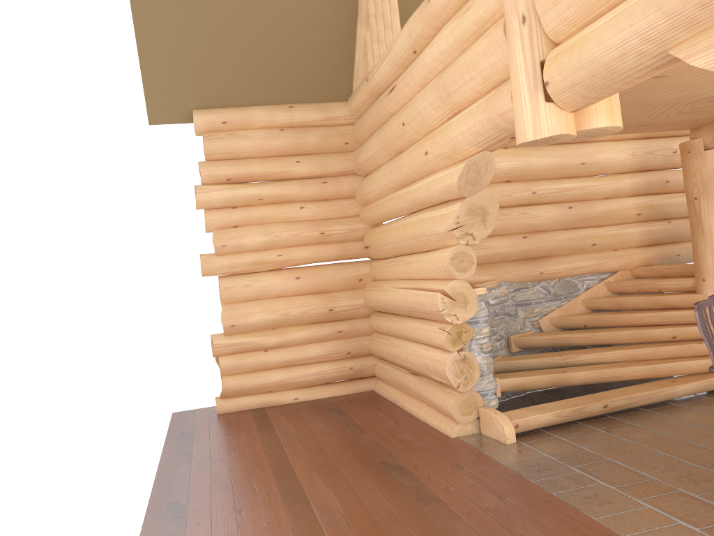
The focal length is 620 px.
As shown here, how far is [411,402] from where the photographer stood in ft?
25.3

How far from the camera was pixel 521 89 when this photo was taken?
4.27m

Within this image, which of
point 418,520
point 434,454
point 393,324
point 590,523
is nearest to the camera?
point 590,523

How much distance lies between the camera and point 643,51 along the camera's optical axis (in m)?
3.29

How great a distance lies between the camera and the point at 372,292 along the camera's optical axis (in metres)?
8.79

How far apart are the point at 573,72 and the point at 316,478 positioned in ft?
13.1

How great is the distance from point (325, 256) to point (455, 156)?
3839mm

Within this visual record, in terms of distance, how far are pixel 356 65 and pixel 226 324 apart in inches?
165

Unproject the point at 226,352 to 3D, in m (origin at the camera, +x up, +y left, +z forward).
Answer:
(-1.21, 1.89, 8.93)

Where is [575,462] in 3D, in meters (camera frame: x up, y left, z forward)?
(-1.66, -1.87, 5.29)

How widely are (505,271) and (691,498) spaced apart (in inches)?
157

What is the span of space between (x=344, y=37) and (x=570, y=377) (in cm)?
552

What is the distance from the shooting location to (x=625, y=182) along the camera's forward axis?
8334mm

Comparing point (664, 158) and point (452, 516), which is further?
point (664, 158)

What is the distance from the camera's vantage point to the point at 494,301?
786 cm

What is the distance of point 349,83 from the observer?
364 inches

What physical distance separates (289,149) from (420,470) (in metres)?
5.29

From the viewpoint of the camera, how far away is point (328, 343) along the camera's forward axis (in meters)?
9.28

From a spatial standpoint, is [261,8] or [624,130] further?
[261,8]

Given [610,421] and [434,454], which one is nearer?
[434,454]

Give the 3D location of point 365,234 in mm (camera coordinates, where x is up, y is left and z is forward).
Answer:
(502, -122, 9377)

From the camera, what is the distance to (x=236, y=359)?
8931 millimetres

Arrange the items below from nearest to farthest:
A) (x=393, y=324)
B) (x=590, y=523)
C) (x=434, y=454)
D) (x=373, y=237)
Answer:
(x=590, y=523), (x=434, y=454), (x=393, y=324), (x=373, y=237)
